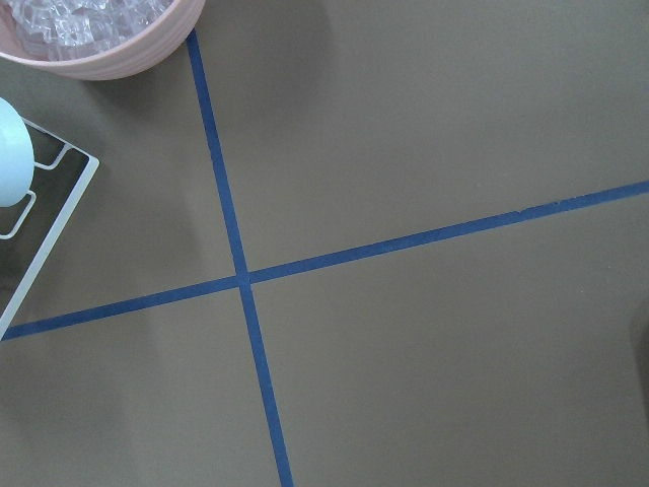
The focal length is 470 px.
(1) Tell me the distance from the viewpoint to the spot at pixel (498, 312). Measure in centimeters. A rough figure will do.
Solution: 38
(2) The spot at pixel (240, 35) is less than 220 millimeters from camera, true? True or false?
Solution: false
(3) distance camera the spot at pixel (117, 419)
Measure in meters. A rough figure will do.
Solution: 0.39
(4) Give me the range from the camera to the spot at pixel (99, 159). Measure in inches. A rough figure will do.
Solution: 16
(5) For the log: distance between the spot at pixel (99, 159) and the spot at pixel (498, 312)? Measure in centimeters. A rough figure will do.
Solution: 36
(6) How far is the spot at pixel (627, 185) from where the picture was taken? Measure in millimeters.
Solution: 386
